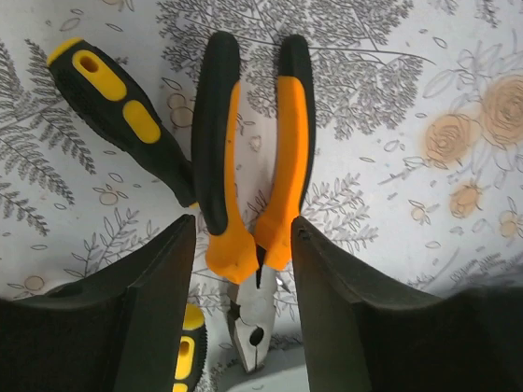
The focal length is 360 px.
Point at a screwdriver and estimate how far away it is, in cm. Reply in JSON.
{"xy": [93, 84], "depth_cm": 13.6}
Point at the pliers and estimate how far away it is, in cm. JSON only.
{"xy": [245, 258], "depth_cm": 16.0}
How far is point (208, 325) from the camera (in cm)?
19.6
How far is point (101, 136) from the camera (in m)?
0.152
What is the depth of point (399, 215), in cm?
20.1
